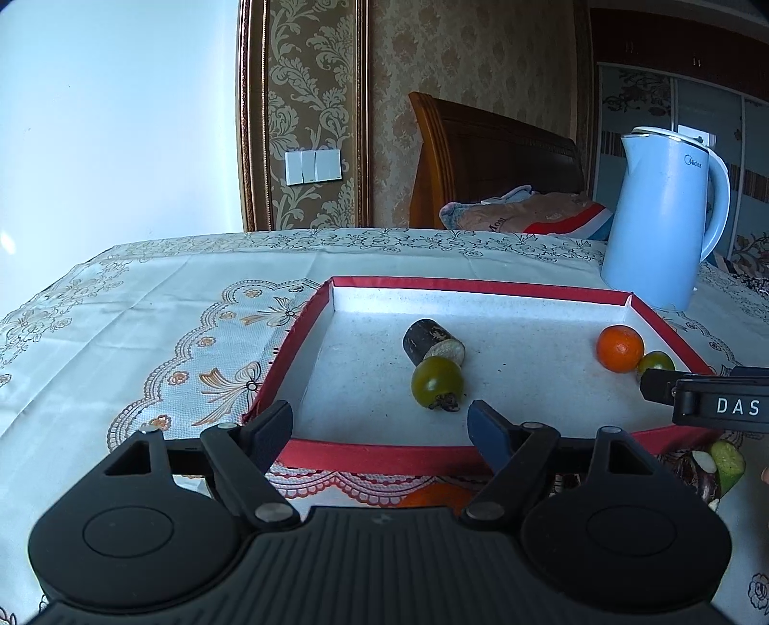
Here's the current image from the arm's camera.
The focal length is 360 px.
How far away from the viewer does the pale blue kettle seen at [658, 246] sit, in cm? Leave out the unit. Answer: 34.2
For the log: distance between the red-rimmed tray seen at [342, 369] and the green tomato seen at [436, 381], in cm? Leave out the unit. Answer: 8.0
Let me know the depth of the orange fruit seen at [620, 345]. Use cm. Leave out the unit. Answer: 23.8
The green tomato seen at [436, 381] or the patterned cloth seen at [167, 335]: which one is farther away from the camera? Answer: patterned cloth
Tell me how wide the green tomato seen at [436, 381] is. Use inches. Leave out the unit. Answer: 1.3
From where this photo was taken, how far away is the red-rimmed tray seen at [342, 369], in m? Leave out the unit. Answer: 0.262
